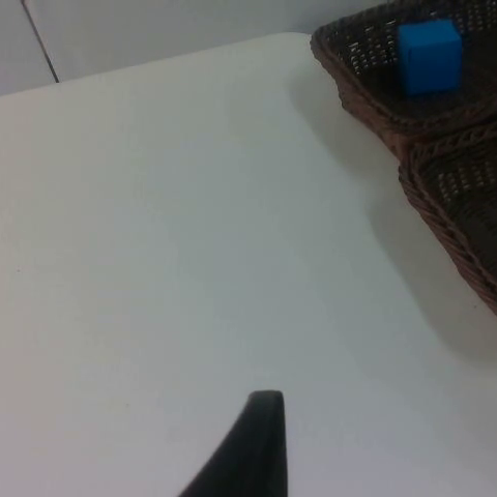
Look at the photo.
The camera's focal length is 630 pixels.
What's the minimum gripper opening that fits around the blue cube at pixel [428, 46]?
5.7 cm
How far does the camera sit from the blue cube at pixel [428, 46]?
58.5 cm
